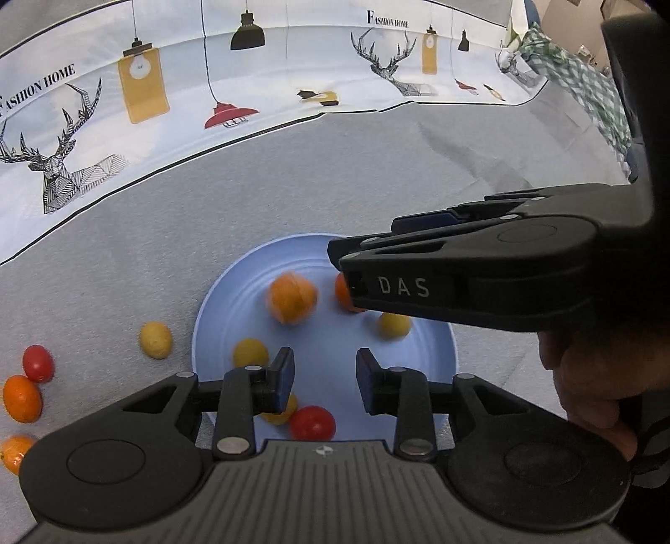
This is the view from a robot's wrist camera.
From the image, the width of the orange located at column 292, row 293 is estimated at four centimetres.
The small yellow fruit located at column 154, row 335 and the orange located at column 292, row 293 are eleven centimetres apart.
